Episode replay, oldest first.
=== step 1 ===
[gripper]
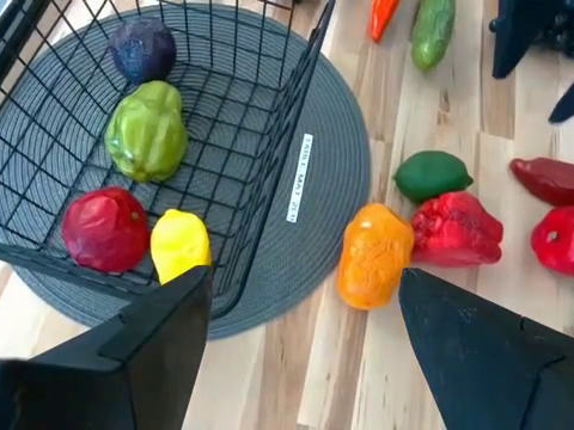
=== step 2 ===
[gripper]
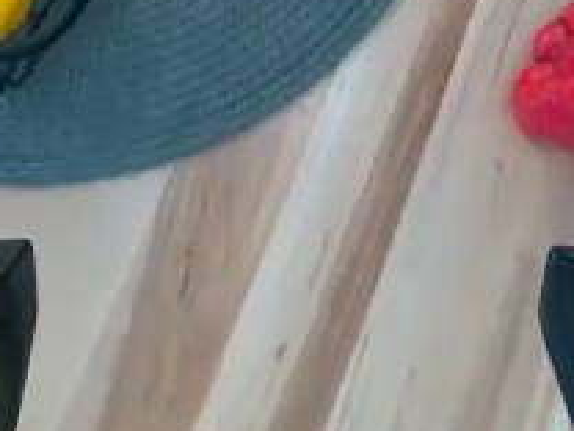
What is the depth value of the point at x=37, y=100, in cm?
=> ~32.4 centimetres.
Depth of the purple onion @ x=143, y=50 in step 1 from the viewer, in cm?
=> ~34.8 centimetres.
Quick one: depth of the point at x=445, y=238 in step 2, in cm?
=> ~34.9 centimetres.
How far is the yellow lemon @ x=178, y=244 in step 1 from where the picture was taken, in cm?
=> ~29.9 centimetres.
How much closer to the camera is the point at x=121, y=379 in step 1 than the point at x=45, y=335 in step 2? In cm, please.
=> 25.9 centimetres.
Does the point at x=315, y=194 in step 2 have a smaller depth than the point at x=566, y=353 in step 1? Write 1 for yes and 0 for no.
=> 0
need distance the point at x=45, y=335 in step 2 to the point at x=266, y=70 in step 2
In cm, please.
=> ~12.8 centimetres.
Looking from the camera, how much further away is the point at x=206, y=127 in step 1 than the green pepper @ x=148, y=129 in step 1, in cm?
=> ~7.4 centimetres.
